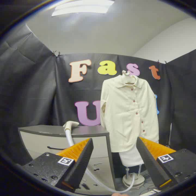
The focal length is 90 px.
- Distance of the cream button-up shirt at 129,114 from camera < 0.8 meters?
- Yes
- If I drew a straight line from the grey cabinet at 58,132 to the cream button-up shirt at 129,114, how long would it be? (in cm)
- roughly 45.1 centimeters
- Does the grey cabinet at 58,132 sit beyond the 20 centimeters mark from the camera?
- Yes
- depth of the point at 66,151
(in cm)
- Around 9.7 centimeters.
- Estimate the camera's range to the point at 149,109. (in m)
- Somewhere near 0.564 meters.
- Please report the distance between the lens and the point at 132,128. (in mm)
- Approximately 518 millimeters.
